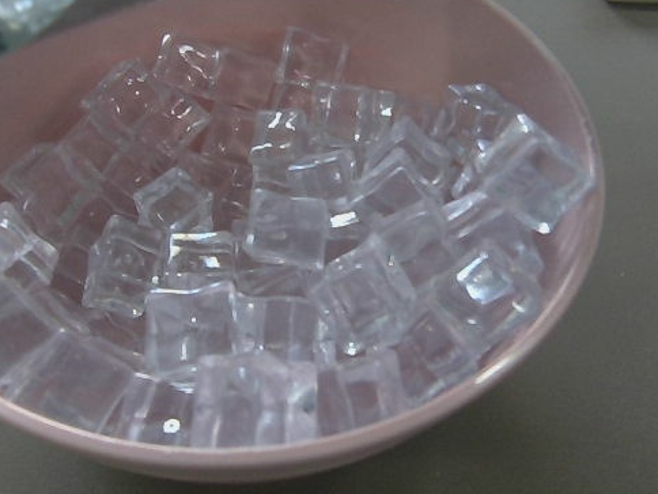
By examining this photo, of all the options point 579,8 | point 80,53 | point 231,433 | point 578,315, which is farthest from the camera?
point 579,8

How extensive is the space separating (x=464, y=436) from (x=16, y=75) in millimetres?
199

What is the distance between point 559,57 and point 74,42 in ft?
0.857

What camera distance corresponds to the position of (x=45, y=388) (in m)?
0.149

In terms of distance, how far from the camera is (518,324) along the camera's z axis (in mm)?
158

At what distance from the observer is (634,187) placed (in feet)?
0.993

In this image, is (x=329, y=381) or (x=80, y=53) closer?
(x=329, y=381)

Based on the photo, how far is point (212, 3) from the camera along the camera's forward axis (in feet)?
0.815

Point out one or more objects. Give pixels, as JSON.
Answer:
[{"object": "ice", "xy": [280, 290]}]

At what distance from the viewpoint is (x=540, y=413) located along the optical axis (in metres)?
0.233

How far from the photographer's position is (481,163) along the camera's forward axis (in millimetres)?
191

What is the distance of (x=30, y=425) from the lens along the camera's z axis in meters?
0.122

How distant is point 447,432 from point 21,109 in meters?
0.188

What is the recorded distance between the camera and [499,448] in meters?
0.224

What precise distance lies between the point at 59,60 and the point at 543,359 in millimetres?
212

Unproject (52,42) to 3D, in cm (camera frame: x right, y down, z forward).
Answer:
(-9.8, -7.3, 21.9)

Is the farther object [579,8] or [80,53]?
[579,8]

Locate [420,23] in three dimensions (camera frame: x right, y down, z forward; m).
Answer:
(0.034, -0.084, 0.236)
